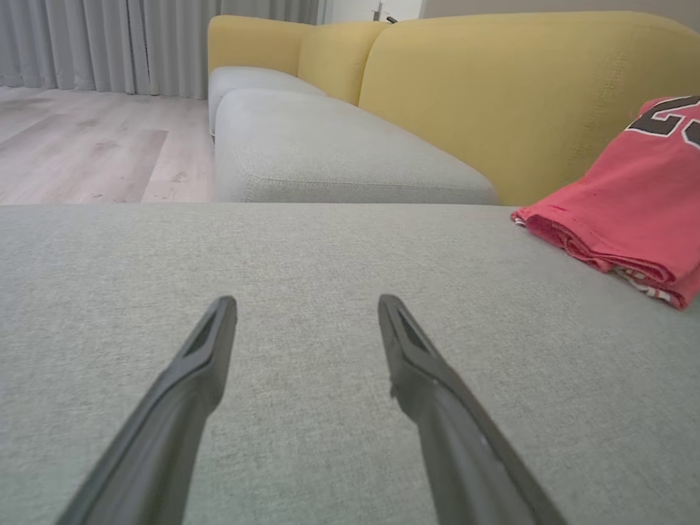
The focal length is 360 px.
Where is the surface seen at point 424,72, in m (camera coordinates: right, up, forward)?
(0.224, 0.578, 1.132)

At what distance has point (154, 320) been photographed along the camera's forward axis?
0.193 meters

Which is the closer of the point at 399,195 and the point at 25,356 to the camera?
the point at 25,356

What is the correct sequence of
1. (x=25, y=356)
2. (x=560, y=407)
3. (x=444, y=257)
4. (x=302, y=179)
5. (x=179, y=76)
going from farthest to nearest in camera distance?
(x=179, y=76) > (x=302, y=179) > (x=444, y=257) > (x=560, y=407) > (x=25, y=356)

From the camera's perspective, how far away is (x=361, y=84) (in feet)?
5.298

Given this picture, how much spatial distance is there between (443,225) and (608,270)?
0.155 meters

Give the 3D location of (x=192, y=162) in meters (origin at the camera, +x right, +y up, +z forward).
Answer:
(-0.750, 0.483, 1.641)

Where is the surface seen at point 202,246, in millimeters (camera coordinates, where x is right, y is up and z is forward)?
(-117, 13, 271)

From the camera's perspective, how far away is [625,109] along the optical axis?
2.194 ft

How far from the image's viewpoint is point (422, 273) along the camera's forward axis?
28.8 cm

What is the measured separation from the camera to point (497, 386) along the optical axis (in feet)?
0.670

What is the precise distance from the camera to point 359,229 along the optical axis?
351 millimetres

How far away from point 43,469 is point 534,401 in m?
0.234

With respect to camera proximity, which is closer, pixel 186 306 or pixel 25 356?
pixel 25 356

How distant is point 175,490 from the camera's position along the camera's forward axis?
59 millimetres

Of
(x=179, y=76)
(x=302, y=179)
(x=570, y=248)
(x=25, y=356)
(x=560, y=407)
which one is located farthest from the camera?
(x=179, y=76)

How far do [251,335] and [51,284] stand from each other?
5.42 inches

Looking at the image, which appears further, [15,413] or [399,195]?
[399,195]

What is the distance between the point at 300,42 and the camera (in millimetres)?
2506

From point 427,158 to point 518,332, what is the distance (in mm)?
614

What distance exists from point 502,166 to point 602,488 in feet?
2.549

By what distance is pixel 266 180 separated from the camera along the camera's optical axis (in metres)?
0.597

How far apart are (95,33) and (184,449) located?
389.6cm
